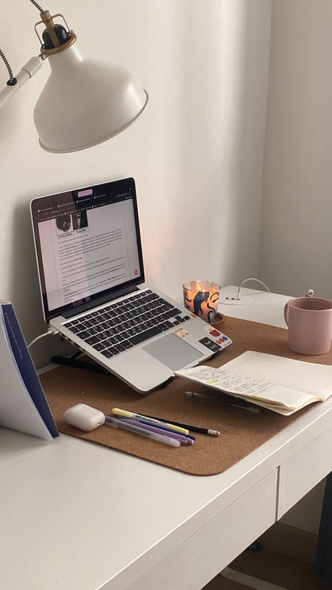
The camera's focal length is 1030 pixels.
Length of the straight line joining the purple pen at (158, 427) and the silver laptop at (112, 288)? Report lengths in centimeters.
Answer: Straight line: 40.5 cm.
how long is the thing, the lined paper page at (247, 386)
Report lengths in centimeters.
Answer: 22.3 cm, roughly.
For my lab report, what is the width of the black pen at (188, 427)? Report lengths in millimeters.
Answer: That'd be about 8 mm.
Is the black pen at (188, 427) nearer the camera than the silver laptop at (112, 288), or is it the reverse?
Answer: The black pen, I think.
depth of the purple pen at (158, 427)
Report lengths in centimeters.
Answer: Around 155.6 cm.
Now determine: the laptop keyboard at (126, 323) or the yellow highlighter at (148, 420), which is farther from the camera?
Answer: The laptop keyboard is further.
